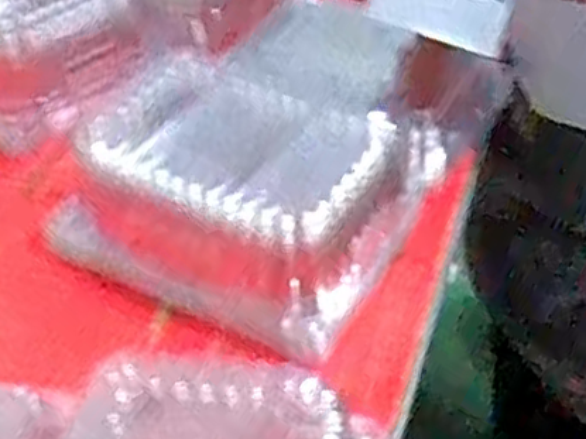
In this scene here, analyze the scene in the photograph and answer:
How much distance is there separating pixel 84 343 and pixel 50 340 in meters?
0.022

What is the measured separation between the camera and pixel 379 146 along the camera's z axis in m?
0.555

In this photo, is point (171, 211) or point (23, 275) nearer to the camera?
point (171, 211)

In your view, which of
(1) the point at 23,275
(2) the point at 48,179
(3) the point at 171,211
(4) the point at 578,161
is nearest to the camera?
(3) the point at 171,211

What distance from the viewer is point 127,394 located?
1.417 ft

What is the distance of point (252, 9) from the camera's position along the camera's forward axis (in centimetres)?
81.3

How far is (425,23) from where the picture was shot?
635 millimetres

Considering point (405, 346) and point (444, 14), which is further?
point (444, 14)

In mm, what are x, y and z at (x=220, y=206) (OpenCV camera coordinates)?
(-40, -7, 525)

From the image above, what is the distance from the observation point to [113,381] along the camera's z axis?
0.438 meters

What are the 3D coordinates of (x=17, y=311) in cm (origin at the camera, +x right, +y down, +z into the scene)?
(-16.8, 5.7, 58.5)

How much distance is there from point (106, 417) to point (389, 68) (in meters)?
0.336

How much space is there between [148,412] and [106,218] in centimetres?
18.9

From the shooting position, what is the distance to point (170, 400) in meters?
0.429

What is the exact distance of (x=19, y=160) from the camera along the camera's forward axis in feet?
2.278

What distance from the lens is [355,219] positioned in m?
0.547

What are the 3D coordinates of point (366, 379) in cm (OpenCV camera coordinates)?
(4.4, 9.6, 54.6)

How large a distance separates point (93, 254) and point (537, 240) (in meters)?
0.576

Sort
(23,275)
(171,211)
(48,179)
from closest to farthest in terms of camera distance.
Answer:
(171,211) → (23,275) → (48,179)

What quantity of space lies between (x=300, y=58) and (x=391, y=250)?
169 millimetres

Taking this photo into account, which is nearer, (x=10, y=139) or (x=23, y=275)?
(x=23, y=275)

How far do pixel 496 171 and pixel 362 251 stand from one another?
435 mm

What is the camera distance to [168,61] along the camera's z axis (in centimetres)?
62.3
